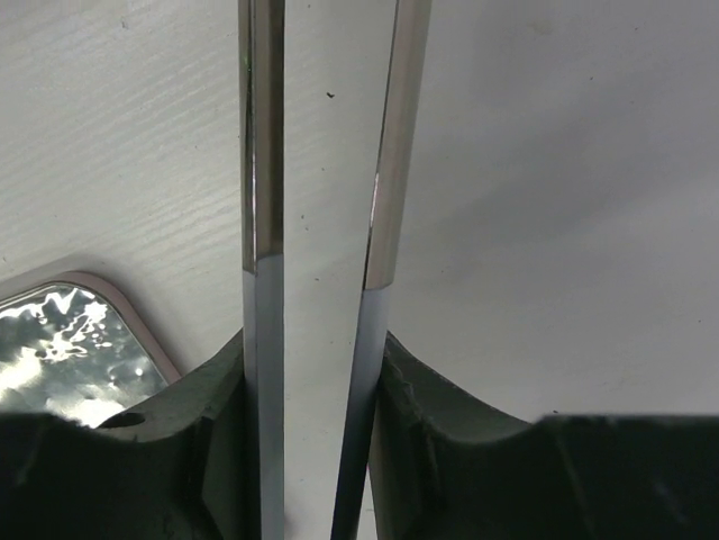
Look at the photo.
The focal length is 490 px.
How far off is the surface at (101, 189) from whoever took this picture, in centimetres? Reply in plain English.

The distance from the camera to the surface at (101, 189) is 16.1 cm.

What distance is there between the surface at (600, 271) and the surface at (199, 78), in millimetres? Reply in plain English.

Straight-line distance, the surface at (600, 271) to the surface at (199, 78): 154 mm.

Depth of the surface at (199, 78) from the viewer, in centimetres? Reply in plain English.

The surface at (199, 78) has a depth from the camera of 14.5 cm.

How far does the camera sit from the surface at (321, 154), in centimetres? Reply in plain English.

The estimated depth of the surface at (321, 154) from the camera is 15.9 cm.

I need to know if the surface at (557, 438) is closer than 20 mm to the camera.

No

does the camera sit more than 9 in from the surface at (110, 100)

No

